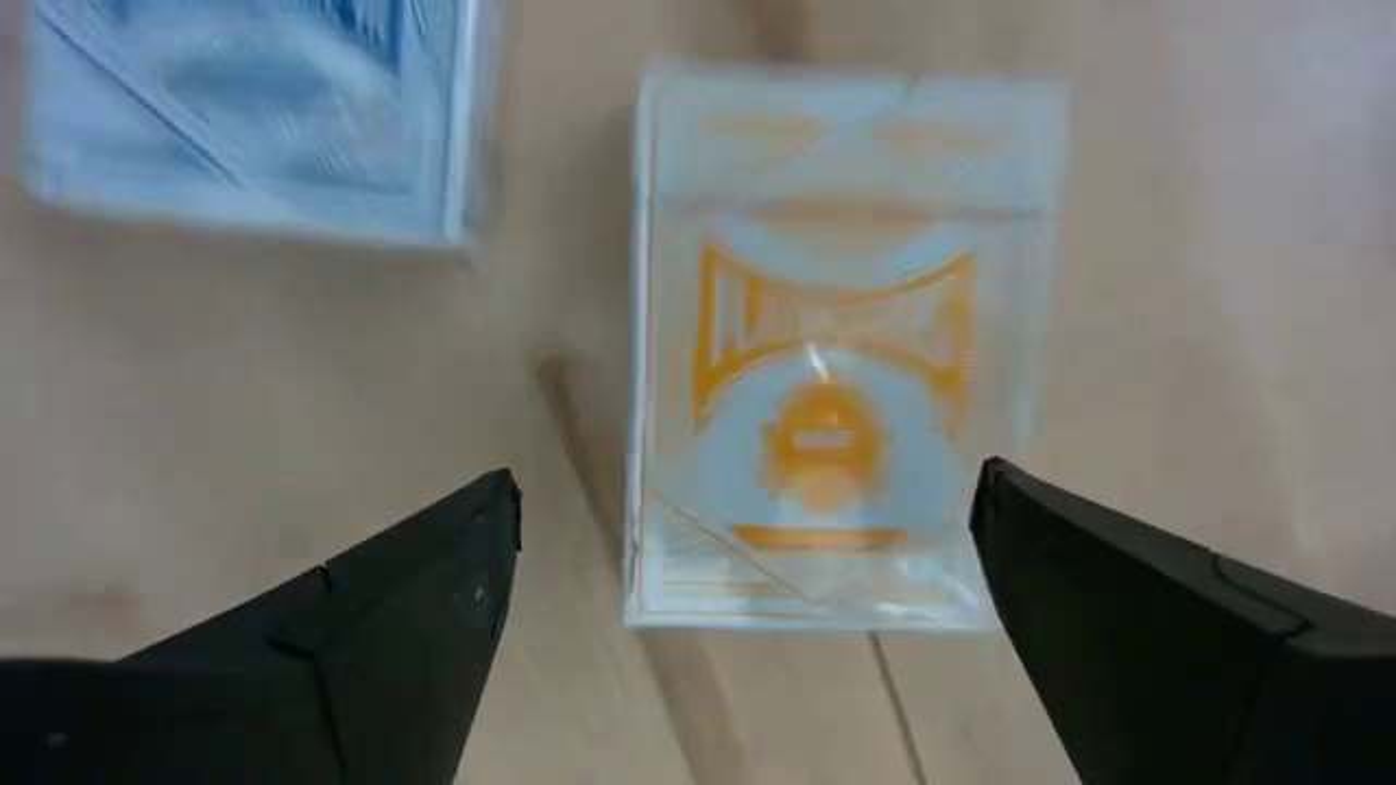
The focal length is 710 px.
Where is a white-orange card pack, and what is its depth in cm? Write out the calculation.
Location: (851, 195)
Edges: (839, 627), (852, 78)
Apparent span = √((852 - 839)² + (627 - 78)²) = 549 px
True span ≈ 8.9 cm
Distance from the camera = focal length × true span / apparent span = 710 × 8.9 / 549 = 11.5 cm
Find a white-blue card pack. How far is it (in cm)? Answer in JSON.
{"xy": [289, 116], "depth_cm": 10.9}
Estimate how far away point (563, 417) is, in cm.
13.6
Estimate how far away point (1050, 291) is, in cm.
13.5
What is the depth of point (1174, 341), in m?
0.14
